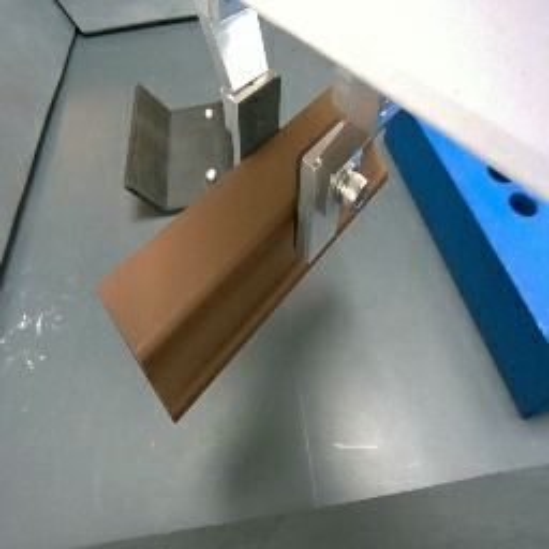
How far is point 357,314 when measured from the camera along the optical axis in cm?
26.5

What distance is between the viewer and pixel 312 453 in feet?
0.73

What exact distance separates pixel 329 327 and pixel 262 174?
146 millimetres

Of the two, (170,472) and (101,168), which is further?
(101,168)

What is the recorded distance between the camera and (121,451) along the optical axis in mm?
230

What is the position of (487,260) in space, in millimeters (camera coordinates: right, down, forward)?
(154, -7, 232)

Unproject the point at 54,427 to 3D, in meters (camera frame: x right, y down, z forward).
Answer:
(-0.154, 0.083, 0.239)

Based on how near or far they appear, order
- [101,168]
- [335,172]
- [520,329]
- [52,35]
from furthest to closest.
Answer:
[52,35]
[101,168]
[520,329]
[335,172]

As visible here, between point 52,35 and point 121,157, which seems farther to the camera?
point 52,35

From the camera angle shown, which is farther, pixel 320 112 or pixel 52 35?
pixel 52 35

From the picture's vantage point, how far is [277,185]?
136 millimetres

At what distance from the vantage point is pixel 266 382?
0.24 meters

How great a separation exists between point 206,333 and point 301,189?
5.3 centimetres

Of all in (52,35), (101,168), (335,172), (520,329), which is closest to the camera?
(335,172)

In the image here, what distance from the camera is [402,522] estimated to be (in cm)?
18.2

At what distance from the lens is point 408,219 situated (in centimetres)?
30.4

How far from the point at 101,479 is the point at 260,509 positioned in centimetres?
10.8

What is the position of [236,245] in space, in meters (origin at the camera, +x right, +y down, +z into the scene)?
(-0.011, -0.008, 0.123)

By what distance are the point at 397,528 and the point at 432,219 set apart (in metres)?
0.19

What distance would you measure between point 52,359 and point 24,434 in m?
0.04

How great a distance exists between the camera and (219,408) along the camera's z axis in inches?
9.40

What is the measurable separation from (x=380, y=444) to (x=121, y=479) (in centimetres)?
17.4

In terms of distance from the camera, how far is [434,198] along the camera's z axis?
11.10 inches
